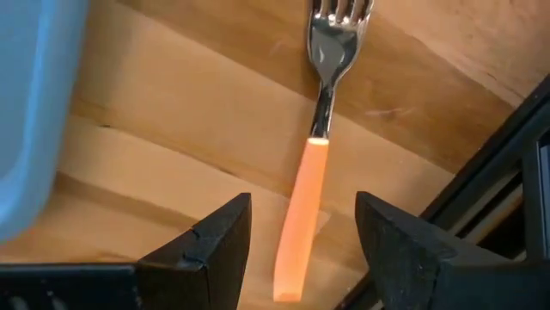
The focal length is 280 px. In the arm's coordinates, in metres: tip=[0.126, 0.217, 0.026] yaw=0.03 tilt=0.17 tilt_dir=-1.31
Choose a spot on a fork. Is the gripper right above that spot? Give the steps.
Fork: pixel (314, 146)
Going straight down, the gripper lands at: (297, 149)
Offset right in the picture: about 0.008 m
Offset up in the picture: about 0.003 m
Picture right, in the arm's axes = (cos(yaw), sin(yaw)) = (cos(0.03), sin(0.03)) = (1.000, 0.030)
Picture up, in the arm's axes = (-sin(yaw), cos(yaw)) = (-0.030, 1.000)
Move = offset right * picture right + offset up * picture up = 0.008 * (1.000, 0.030) + 0.003 * (-0.030, 1.000) = (0.008, 0.003) m
Goal = tip + move = (0.126, 0.217) + (0.008, 0.003) = (0.134, 0.220) m
Length of the move = sqrt(0.008^2 + 0.003^2) = 0.009 m
Lined up (within 0.02 m)? 0.009 < 0.02, so yes
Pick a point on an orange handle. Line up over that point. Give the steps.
Orange handle: pixel (302, 216)
Going straight down, the gripper lands at: (297, 149)
Offset right in the picture: about 0.004 m
Offset up in the picture: about -0.041 m
Picture right, in the arm's axes = (cos(yaw), sin(yaw)) = (cos(0.03), sin(0.03)) = (1.000, 0.030)
Picture up, in the arm's axes = (-sin(yaw), cos(yaw)) = (-0.030, 1.000)
Move = offset right * picture right + offset up * picture up = 0.004 * (1.000, 0.030) + (-0.041) * (-0.030, 1.000) = (0.005, -0.041) m
Goal = tip + move = (0.126, 0.217) + (0.005, -0.041) = (0.131, 0.176) m
Length of the move = sqrt(0.005^2 + (-0.041)^2) = 0.041 m
Already lined up (within 0.02 m)? 0.041 >= 0.02, so no
